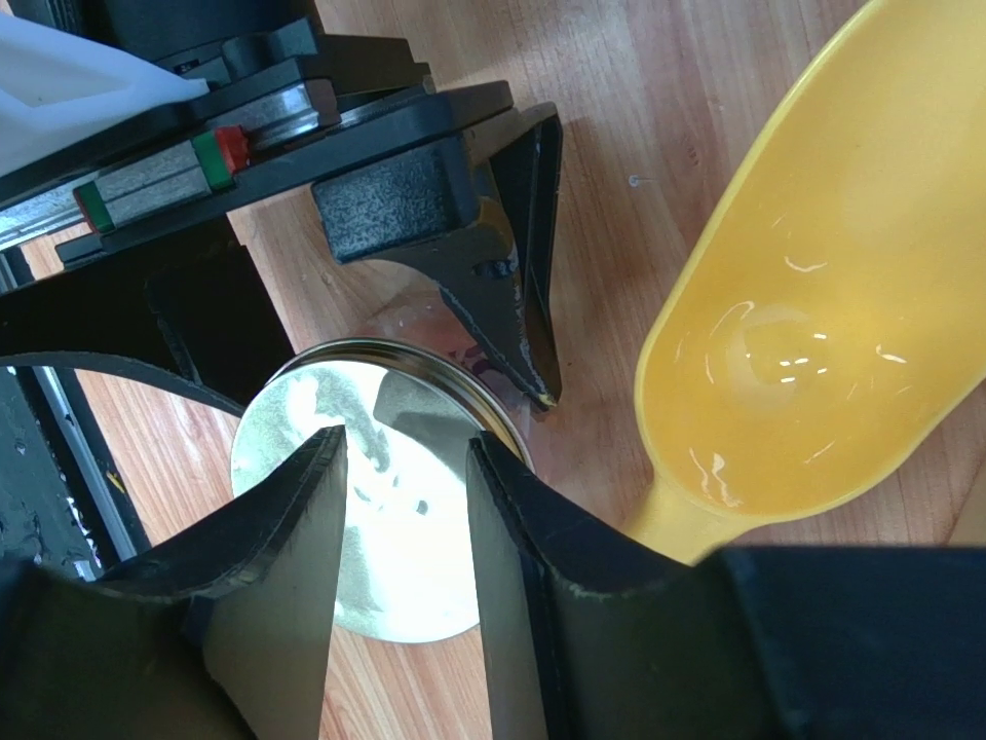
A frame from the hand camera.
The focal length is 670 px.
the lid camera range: 161 mm
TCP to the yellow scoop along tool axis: 25 mm
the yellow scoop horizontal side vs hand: right
